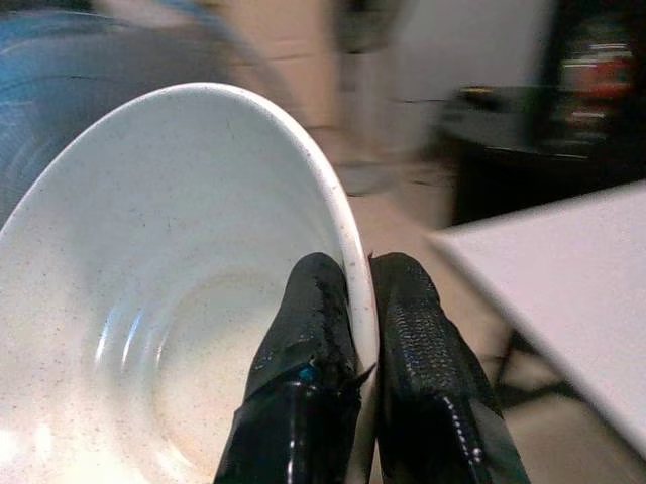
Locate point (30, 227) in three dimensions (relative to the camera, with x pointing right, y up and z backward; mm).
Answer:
(-106, 4, -146)

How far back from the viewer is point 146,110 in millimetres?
124

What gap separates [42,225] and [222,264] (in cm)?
7.0

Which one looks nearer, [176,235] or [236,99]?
[236,99]

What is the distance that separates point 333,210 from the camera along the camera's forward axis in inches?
3.16

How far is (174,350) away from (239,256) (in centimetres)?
4.3

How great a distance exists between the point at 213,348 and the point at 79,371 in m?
0.06

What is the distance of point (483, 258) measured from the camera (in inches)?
13.17

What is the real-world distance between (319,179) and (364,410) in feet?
0.14

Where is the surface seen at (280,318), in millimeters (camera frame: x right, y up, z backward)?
(-7, -13, -68)

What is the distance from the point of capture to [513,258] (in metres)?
0.33

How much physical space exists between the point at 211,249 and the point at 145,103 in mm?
50

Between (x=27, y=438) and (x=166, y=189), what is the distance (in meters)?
0.10

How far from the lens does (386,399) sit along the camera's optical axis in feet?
0.20

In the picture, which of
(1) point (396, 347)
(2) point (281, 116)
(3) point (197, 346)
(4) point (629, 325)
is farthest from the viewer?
(4) point (629, 325)

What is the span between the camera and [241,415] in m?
0.06

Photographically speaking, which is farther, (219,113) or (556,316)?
(556,316)

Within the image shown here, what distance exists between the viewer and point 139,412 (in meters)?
0.14

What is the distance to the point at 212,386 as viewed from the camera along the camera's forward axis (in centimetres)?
13.0

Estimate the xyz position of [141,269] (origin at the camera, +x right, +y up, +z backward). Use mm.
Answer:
(-67, -12, -150)

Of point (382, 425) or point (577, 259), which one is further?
point (577, 259)

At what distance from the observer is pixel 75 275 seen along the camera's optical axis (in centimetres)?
15.1

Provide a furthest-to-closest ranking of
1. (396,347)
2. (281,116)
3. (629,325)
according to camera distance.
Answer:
(629,325) > (281,116) > (396,347)
